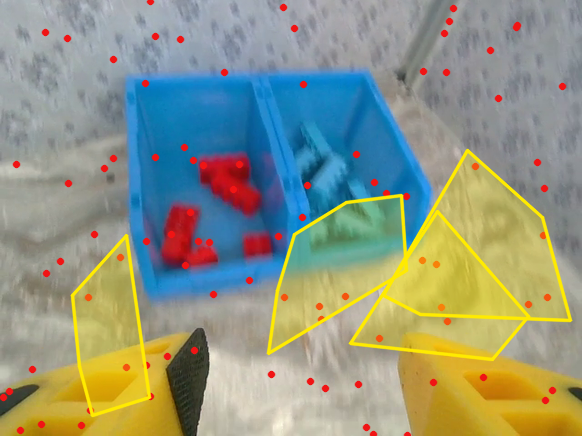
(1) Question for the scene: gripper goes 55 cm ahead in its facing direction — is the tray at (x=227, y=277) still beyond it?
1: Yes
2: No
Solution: 2
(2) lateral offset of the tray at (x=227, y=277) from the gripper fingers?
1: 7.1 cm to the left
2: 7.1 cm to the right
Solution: 1
